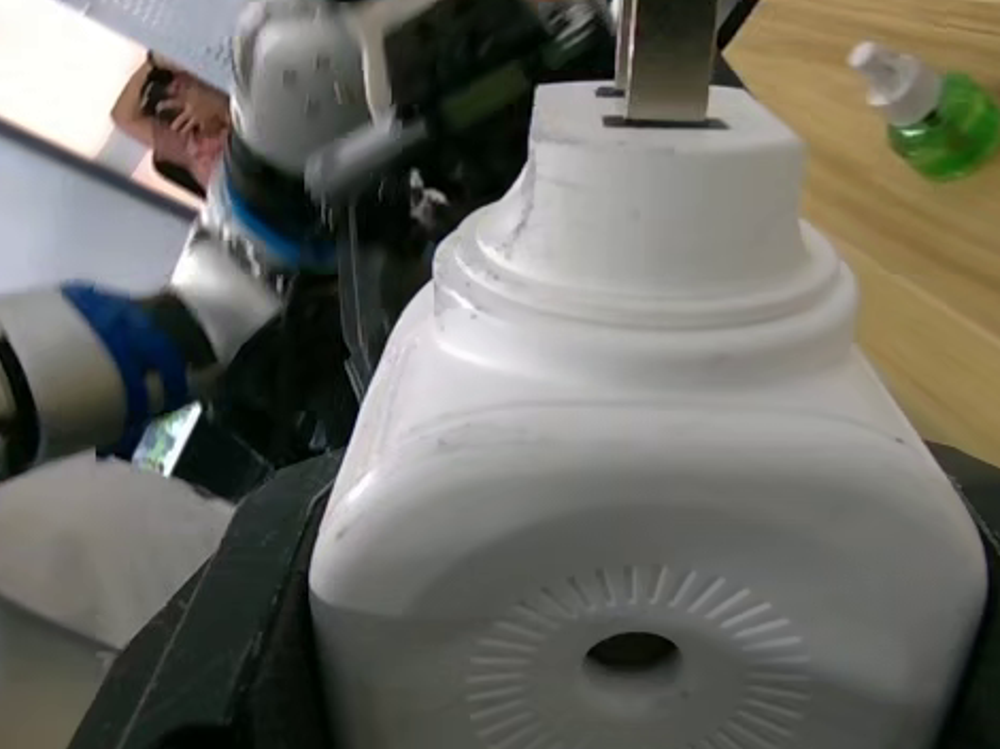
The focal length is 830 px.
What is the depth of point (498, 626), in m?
0.068
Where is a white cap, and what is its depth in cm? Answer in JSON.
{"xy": [905, 88], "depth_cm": 36.0}
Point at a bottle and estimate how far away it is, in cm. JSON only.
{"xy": [947, 126], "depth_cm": 37.1}
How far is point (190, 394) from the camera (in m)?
0.344
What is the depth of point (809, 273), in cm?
6.9
